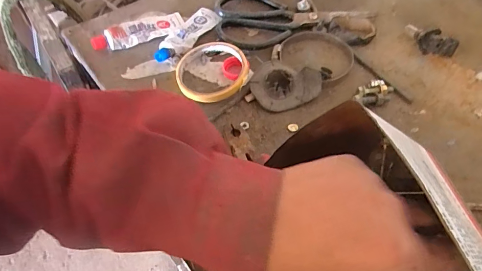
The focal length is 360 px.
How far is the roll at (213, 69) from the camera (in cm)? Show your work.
Opposite edges: (175, 72), (250, 72)
Actual size: about 9.1 cm
Size in pixels = 250 - 175 = 75 px
Depth = focal length * actual size / size in pixels = 360 * 9.1 / 75 = 43.7 cm
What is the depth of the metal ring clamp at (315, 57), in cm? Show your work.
Opposite edges: (280, 44), (349, 73)
Actual size: about 9.4 cm
Size in pixels = sqrt((349 - 280)^2 + (73 - 44)^2) = 75 px
Depth = focal length * actual size / size in pixels = 360 * 9.4 / 75 = 45.1 cm
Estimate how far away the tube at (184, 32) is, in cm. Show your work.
Opposite edges: (157, 61), (215, 11)
Actual size: about 9.9 cm
Size in pixels = sqrt((215 - 157)^2 + (61 - 11)^2) = 77 px
Depth = focal length * actual size / size in pixels = 360 * 9.9 / 77 = 46.3 cm
